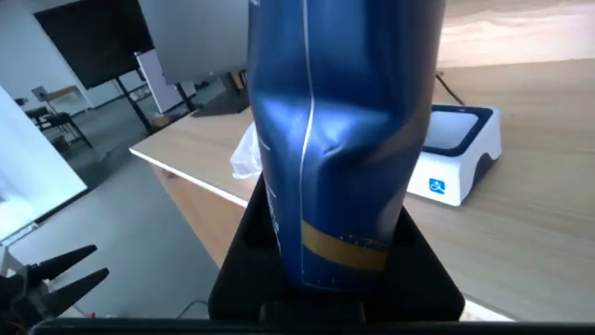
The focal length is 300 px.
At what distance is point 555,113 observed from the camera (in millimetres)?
410

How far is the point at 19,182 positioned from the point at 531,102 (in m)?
3.539

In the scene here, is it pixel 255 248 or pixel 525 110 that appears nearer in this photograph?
pixel 255 248

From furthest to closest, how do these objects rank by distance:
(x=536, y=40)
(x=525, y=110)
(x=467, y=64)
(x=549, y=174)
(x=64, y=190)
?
(x=64, y=190)
(x=467, y=64)
(x=536, y=40)
(x=525, y=110)
(x=549, y=174)

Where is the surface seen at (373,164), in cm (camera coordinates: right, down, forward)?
(1.3, -0.1, 5.1)

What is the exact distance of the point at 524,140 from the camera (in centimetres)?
38.9

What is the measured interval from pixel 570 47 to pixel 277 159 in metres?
0.669

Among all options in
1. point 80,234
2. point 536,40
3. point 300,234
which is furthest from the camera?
point 80,234

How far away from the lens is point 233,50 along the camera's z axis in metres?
0.889

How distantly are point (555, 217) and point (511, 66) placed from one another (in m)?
0.380

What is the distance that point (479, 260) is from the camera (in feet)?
0.945

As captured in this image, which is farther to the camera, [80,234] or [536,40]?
[80,234]

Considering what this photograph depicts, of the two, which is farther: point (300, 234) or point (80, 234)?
point (80, 234)

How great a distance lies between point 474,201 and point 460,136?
7.4 centimetres

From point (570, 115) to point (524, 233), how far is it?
21.8 centimetres

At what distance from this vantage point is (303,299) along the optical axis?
6.7 centimetres

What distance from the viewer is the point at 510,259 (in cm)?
27.8

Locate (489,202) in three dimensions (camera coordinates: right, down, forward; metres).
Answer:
(0.212, 0.035, 0.332)

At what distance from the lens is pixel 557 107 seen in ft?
1.374

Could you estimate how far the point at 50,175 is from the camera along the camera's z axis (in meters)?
2.751

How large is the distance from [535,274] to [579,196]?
0.346 feet

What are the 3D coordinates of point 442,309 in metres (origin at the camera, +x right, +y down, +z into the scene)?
(0.032, 0.030, 0.066)

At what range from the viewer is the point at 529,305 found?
0.245 metres
